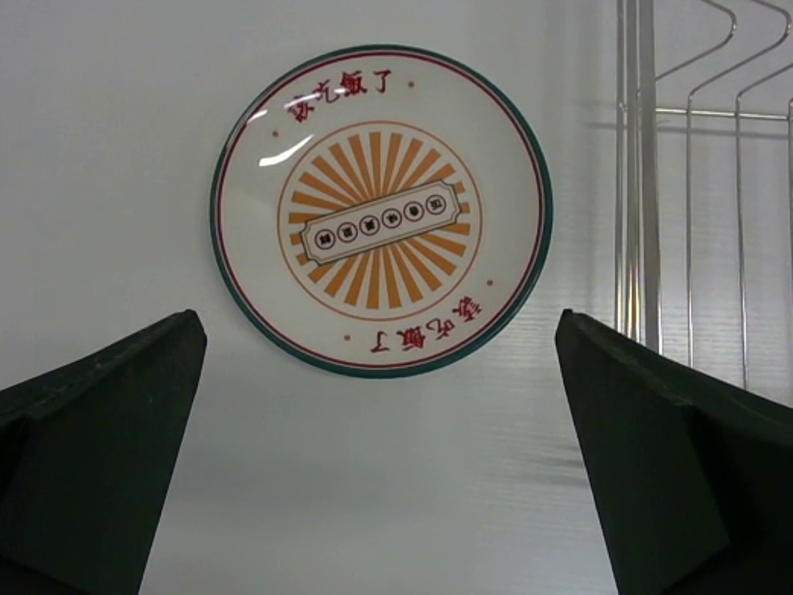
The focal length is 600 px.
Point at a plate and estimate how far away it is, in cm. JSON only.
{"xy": [379, 204], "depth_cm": 36.7}
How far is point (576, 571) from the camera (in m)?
0.33
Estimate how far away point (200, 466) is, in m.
0.34
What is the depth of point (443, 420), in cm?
34.7
